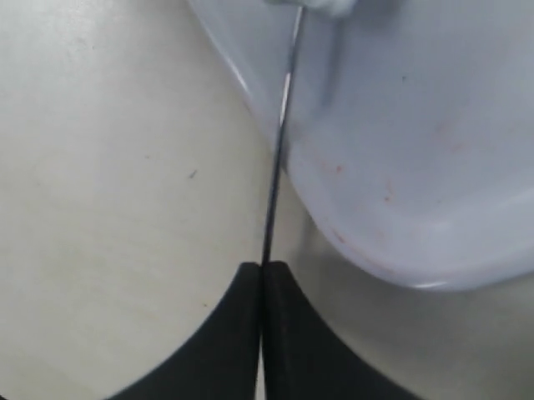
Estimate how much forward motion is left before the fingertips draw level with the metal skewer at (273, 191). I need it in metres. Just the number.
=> 0.018
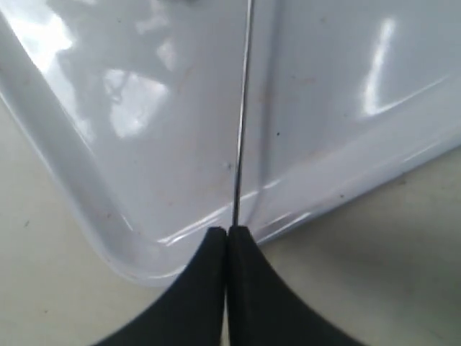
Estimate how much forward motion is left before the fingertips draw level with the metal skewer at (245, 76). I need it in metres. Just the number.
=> 0.035
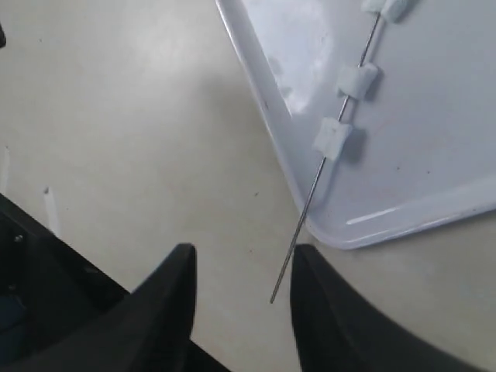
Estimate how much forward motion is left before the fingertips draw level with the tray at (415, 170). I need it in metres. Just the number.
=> 0.129
